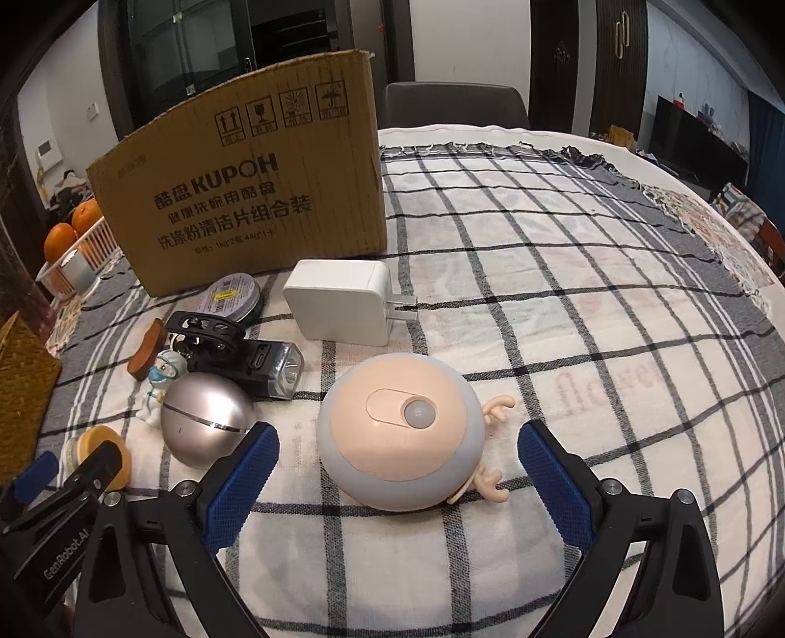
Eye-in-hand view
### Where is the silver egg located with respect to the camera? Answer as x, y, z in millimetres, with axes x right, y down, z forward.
(-86, 40, 115)

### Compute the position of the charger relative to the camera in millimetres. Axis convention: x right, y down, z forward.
(-26, -17, 147)

